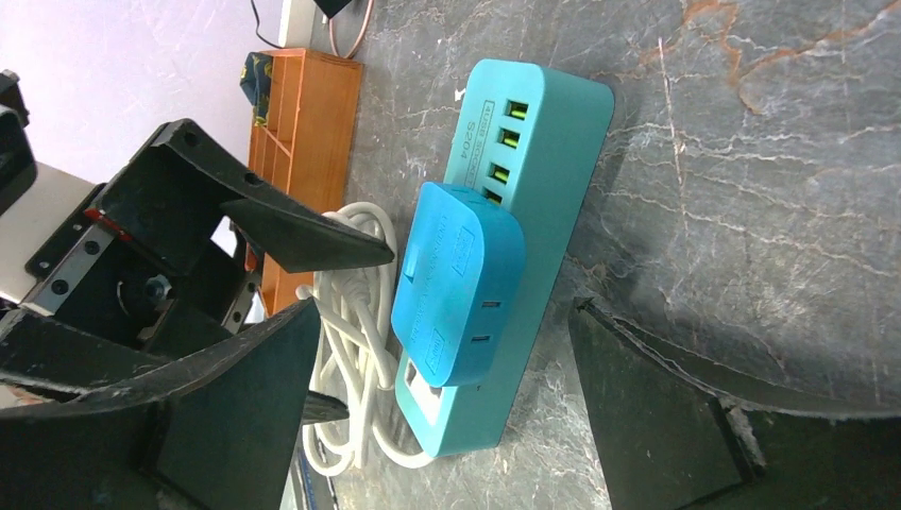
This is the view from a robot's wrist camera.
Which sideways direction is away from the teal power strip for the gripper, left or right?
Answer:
left
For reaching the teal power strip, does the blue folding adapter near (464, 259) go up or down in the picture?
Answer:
up
